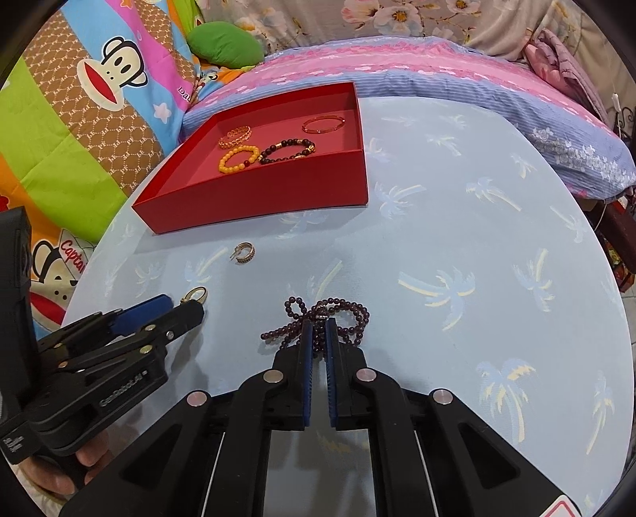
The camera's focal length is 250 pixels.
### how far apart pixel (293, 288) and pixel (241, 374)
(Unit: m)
0.066 m.

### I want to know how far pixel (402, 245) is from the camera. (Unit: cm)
16.5 cm.

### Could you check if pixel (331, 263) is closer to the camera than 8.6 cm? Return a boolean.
False

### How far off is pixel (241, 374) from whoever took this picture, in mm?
137 mm.

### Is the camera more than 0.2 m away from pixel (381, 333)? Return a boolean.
False

